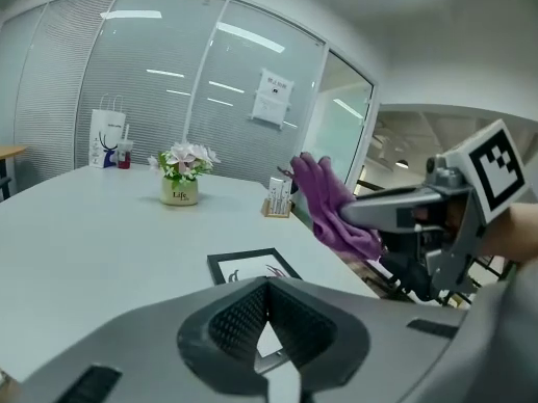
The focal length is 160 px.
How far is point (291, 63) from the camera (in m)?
1.286
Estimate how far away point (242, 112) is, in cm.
132.0
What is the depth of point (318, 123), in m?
2.248
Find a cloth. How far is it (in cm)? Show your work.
Position in the image: (328, 206)
Opposite edges: (313, 224), (354, 197)
Size in pixels = √((354 − 313)² + (224 − 197)²) = 49 px
Actual size ≈ 5.7 cm
Distance from the camera = focal length × actual size / size in pixels = 160 × 5.7 / 49 = 18.6 cm
